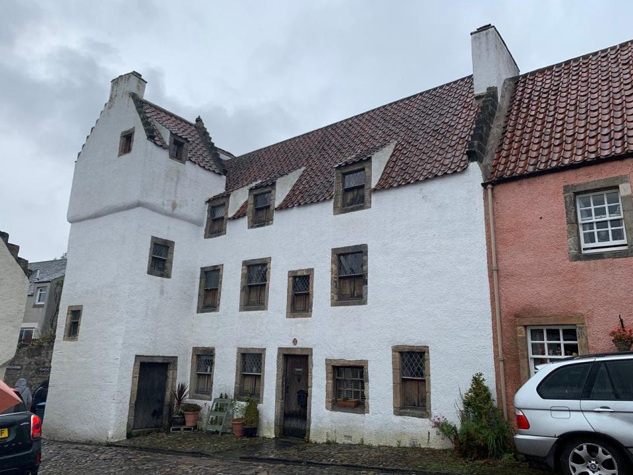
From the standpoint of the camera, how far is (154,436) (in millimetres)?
15070

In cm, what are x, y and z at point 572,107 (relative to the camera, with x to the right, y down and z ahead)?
(643, -325, 1239)

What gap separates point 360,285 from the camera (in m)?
13.7

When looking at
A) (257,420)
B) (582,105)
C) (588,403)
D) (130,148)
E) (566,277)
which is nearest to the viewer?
(588,403)

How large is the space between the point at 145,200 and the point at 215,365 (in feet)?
19.5

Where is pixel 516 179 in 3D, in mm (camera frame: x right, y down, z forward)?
(4640, -1338, 11445)

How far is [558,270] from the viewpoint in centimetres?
1042

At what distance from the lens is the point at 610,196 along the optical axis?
10383 mm

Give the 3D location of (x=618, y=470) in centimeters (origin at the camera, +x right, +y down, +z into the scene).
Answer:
(376, 289, 614)

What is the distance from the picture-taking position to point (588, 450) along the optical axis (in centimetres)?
650

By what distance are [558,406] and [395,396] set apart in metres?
5.60

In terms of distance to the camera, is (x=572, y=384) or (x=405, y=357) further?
(x=405, y=357)

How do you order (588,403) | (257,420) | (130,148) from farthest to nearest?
(130,148), (257,420), (588,403)

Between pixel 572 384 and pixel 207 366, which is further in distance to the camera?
pixel 207 366

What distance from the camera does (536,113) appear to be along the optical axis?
12938mm

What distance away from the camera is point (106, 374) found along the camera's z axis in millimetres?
15086

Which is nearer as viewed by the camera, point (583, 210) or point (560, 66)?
point (583, 210)

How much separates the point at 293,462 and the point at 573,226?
7902mm

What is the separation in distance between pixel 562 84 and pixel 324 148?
7989 mm

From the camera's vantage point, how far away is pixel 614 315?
9594 mm

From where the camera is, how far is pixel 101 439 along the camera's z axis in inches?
572

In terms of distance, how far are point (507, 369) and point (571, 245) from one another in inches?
116

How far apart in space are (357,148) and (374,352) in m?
7.13
